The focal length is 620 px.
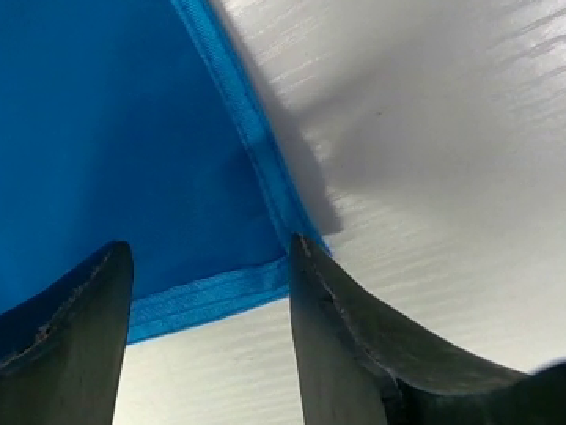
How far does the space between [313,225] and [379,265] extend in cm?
2.1

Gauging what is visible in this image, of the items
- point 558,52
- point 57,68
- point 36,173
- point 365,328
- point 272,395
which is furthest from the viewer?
point 272,395

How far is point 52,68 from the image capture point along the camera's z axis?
0.543 feet

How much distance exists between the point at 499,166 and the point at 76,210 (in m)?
0.123

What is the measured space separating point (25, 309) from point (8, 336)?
0.039 feet

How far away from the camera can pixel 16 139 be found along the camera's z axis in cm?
18.1

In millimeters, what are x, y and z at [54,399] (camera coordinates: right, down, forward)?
(-32, 26, 86)

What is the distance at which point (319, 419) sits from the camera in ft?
0.363

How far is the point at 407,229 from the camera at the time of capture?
6.64 inches

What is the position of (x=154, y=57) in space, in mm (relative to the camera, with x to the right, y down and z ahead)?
(-33, -40, 157)

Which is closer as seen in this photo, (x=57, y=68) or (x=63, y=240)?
(x=57, y=68)

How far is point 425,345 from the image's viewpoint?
0.086 m

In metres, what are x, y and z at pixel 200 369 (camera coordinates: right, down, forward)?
(-0.028, 0.053, 0.212)

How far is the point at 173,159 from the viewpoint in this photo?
0.177m

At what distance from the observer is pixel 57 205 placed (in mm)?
191

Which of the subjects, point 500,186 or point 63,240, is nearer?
point 500,186

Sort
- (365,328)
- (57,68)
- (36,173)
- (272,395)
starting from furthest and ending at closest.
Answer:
(272,395) → (36,173) → (57,68) → (365,328)

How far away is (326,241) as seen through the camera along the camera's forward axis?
0.176 meters

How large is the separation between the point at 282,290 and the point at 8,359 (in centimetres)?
11.3

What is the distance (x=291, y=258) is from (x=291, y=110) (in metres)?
0.037

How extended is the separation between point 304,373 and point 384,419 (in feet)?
0.227

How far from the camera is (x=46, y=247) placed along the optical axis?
20.2cm
